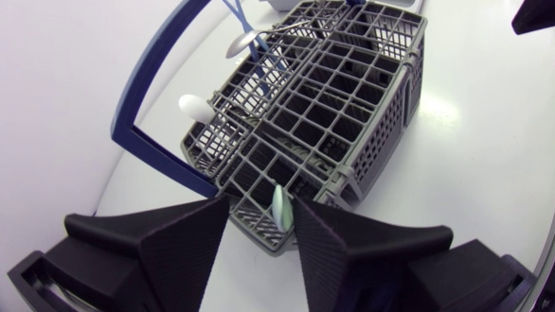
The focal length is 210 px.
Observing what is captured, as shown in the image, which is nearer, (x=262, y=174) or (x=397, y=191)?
(x=262, y=174)

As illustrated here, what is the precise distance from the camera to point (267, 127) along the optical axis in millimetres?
151

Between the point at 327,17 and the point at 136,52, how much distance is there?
563 mm

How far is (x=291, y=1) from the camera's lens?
369mm

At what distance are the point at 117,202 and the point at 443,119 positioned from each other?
28.71 inches

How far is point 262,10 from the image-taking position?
1.572 ft

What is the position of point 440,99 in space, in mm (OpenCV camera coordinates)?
(202, -66, 201)

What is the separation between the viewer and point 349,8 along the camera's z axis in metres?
0.159

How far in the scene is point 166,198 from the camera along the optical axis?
368 millimetres

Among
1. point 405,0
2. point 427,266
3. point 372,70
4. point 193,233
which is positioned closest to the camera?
point 427,266

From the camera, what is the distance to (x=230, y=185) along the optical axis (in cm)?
14.7

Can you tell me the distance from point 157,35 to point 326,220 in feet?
0.338

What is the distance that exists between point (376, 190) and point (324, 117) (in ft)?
0.382

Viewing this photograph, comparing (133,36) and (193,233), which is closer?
(193,233)

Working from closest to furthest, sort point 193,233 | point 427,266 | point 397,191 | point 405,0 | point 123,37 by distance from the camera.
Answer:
1. point 427,266
2. point 193,233
3. point 397,191
4. point 405,0
5. point 123,37

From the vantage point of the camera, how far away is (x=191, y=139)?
0.635 ft

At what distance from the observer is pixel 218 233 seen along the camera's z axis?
0.309ft

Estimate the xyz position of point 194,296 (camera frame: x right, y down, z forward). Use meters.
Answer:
(-0.032, 0.055, 0.066)

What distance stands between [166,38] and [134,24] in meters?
0.578

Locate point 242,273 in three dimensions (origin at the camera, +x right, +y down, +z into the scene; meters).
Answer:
(-0.043, 0.151, 0.242)

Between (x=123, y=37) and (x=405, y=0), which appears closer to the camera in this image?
(x=405, y=0)

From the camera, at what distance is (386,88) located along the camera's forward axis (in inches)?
4.65

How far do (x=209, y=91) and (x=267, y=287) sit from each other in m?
0.385
